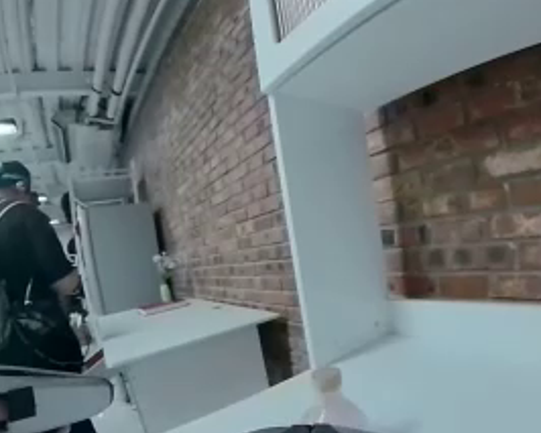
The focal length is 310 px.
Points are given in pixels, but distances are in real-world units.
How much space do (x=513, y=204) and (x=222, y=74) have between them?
128.1 centimetres

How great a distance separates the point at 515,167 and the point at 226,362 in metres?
1.003

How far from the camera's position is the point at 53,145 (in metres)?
3.674

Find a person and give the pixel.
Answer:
[11, 285]

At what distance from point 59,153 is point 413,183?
4.382 metres

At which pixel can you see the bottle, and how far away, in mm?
[332,397], 258 mm

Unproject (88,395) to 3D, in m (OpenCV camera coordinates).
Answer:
(-0.121, 0.108, 0.166)

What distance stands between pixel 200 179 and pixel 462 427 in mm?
1593

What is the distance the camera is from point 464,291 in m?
0.540

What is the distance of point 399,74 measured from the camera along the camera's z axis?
49.8cm

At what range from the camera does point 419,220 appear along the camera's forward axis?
62.9cm

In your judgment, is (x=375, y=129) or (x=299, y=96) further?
(x=375, y=129)

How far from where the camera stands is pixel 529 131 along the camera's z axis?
1.405 ft

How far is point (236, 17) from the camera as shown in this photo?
1.249 meters

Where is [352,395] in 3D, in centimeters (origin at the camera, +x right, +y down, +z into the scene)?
(11.4, 25.8, 38.3)

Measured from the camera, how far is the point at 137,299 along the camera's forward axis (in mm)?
2182

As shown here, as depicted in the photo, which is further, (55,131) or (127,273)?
(55,131)

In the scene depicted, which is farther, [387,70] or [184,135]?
[184,135]

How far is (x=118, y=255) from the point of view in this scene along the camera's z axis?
2198mm
